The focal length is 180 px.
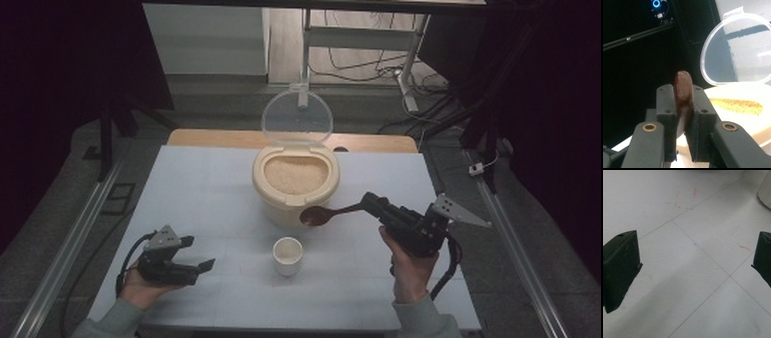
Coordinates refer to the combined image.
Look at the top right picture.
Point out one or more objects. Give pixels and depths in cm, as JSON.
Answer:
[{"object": "spoon", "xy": [682, 98], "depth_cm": 8.5}]

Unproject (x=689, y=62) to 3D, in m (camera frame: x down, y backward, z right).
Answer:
(-0.194, -1.652, 0.017)

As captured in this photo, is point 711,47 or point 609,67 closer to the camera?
point 711,47

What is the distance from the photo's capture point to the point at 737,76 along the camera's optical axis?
0.354 meters

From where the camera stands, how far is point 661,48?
1.499 metres

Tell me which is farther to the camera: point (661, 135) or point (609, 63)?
point (609, 63)

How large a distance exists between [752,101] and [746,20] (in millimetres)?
143

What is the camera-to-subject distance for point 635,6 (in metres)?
1.339

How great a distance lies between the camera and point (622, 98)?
127.5cm

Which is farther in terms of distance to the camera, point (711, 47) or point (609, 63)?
point (609, 63)

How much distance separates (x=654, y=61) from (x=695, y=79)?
0.416m

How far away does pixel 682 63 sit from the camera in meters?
1.664

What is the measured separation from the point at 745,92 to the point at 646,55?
3.852 feet

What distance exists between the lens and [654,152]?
0.184 feet

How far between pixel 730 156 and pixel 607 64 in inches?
50.17

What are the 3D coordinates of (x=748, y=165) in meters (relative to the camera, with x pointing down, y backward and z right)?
(0.024, -0.055, 0.018)

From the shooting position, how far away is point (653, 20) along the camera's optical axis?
1.458 metres

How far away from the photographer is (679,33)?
1599 mm
